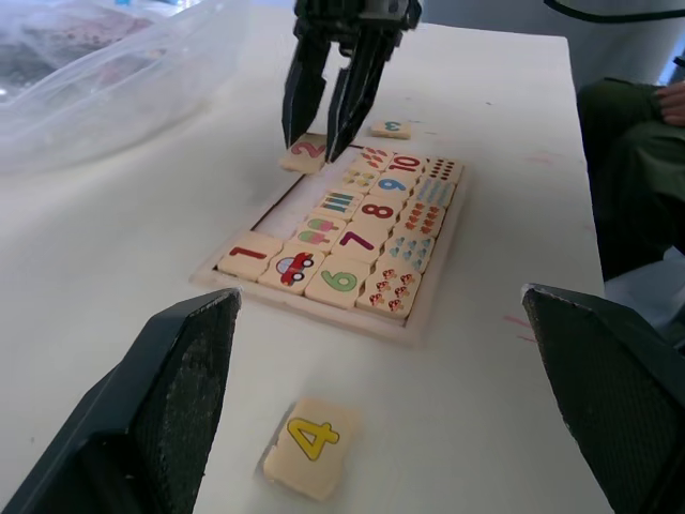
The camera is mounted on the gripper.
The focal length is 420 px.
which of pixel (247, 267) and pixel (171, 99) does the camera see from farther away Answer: pixel (171, 99)
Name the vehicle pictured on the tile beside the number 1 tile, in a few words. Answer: A red car
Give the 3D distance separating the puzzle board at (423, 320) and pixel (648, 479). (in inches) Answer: 6.2
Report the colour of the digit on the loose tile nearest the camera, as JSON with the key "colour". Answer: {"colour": "yellow"}
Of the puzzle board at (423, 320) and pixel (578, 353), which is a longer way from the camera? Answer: puzzle board at (423, 320)
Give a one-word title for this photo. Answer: Puzzle
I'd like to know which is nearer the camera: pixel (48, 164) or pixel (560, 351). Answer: pixel (560, 351)
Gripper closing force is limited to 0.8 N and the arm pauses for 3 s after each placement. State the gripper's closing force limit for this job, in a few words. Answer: 0.8 N
